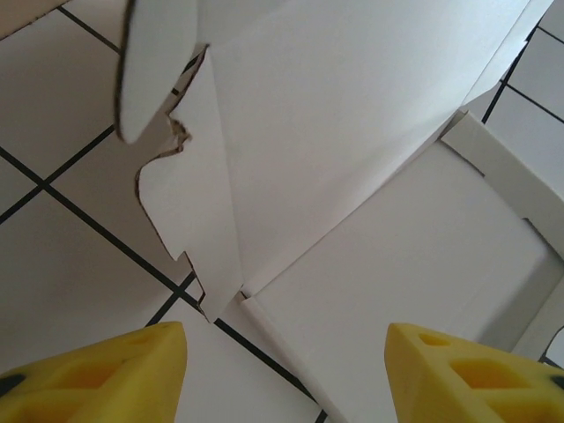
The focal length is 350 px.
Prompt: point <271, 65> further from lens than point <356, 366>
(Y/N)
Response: N

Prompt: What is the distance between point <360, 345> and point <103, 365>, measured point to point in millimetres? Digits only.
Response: 157

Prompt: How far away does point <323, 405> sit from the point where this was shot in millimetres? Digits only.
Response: 182

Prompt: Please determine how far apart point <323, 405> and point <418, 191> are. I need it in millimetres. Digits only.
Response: 151

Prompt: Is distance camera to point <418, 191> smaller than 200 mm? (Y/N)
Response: N

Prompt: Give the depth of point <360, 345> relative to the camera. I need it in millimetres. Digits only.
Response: 197

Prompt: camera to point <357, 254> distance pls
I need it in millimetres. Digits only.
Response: 217

